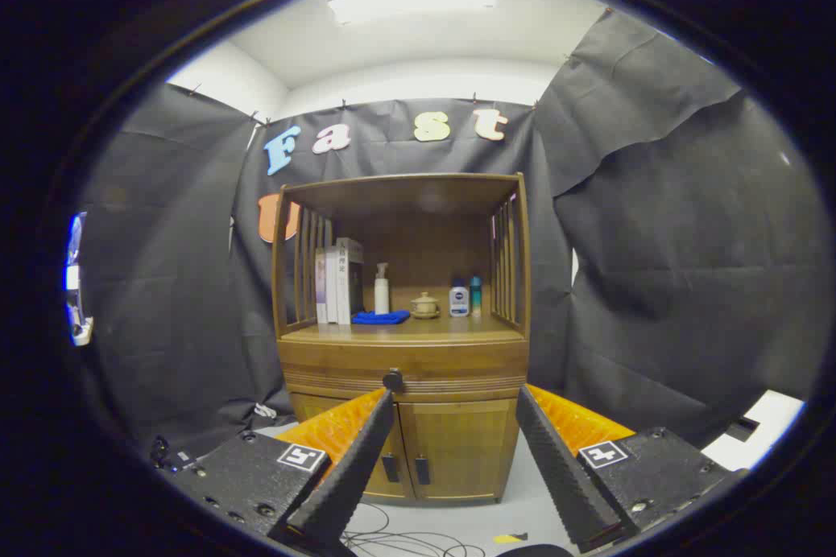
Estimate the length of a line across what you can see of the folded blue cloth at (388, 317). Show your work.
True span ≈ 16.9 cm
Endpoints: (351, 320), (409, 316)
Span in the image = √((409 − 351)² + (320 − 316)²) = 58 px
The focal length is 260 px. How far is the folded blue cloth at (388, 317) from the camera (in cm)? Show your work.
Distance = focal length × true span / span in the image = 260 × 16.9 / 58 = 75.8 cm
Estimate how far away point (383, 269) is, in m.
0.819
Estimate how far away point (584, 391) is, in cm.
91.4
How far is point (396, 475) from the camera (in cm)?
48.9
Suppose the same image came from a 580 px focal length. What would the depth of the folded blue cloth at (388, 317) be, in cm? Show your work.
Distance = focal length × true span / span in the image = 580 × 16.9 / 58 = 169.0 cm
